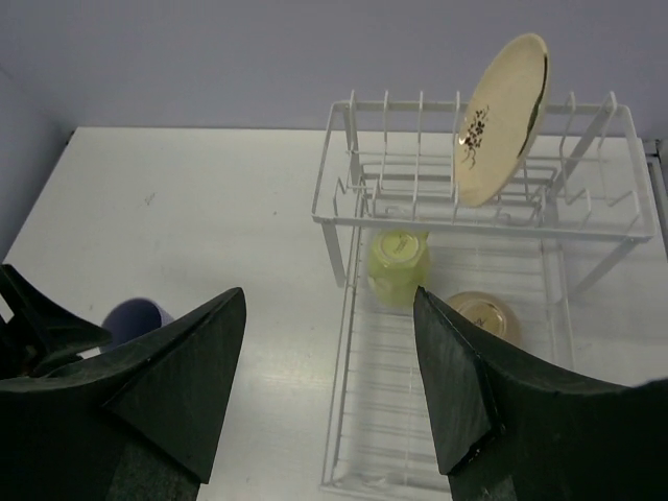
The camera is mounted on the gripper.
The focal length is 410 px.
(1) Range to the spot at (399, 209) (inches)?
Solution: 26.3
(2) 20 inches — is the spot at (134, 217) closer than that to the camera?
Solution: Nope.
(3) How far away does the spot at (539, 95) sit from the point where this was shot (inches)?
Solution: 12.3
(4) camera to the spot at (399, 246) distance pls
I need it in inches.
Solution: 18.8
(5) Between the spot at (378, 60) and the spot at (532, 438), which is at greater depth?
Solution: spot at (378, 60)
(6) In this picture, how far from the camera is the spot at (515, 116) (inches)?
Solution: 13.8
